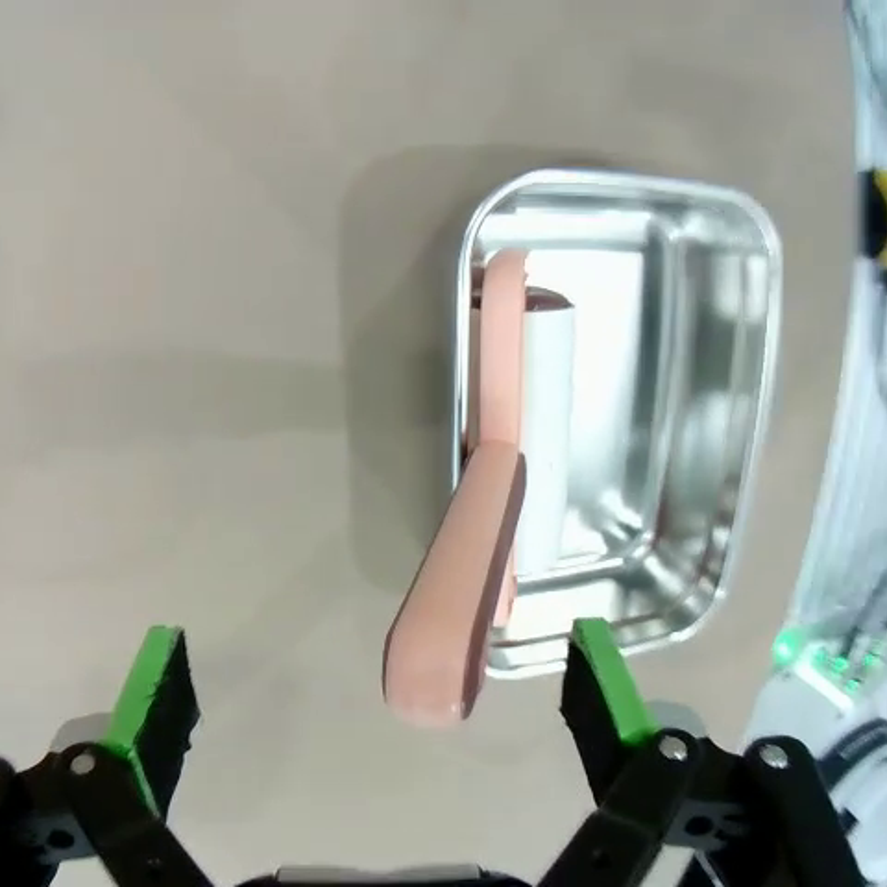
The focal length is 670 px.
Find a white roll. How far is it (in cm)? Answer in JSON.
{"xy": [547, 350], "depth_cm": 21.5}
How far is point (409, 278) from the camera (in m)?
0.247
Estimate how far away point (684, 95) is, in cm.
23.8
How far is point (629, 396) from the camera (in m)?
0.280
